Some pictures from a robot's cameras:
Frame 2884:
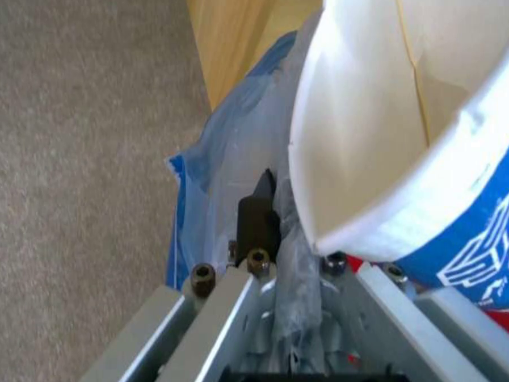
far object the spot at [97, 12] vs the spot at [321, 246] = spot at [97, 12]
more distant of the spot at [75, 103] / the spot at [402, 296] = spot at [75, 103]
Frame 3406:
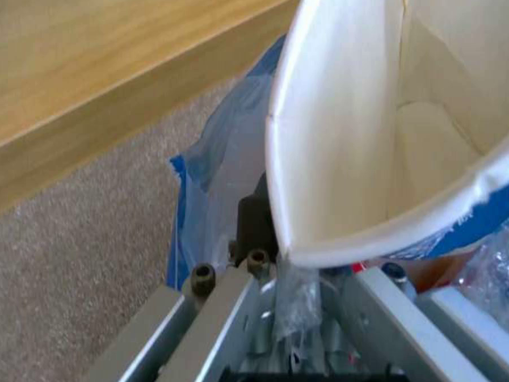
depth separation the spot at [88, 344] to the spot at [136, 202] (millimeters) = 46
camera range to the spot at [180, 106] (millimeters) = 347
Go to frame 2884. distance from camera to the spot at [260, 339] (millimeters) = 95
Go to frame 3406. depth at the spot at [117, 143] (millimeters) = 321
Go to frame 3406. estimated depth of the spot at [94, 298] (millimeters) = 281
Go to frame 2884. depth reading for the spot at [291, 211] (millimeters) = 115
